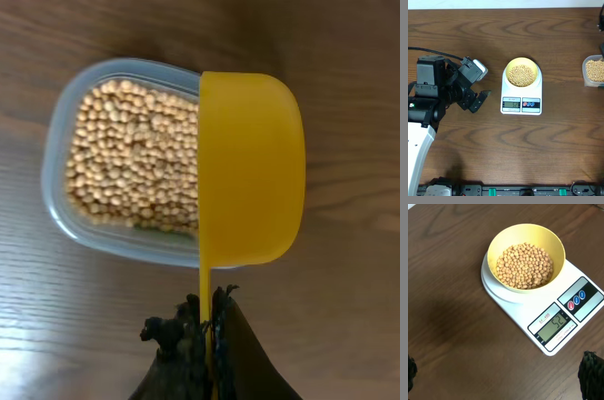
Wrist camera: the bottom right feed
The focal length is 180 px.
<question>What does the arm have to do, in the gripper's frame, to bring its fingertips to the pale-yellow bowl at pixel [525, 226], in cm? Digits only. Count right and down and forward as positive.</question>
<answer>(4.6, -5.5, 25.0)</answer>
<question>Relative to the hand, does the scale at pixel [513, 304] fall on the left or right?</question>
<answer>right</answer>
<question>Estimate how much forward motion is left before the fingertips draw even with the display at pixel [557, 322]. I need it in cm. Digits only.</question>
<answer>18.3</answer>
<question>Compared with the jaws, is the display at pixel [557, 322] on the left or the right?</question>
<answer>right</answer>
<question>Forward gap along the approach axis between gripper tips and the scale at pixel [513, 304], in cm? Digits only.</question>
<answer>20.8</answer>
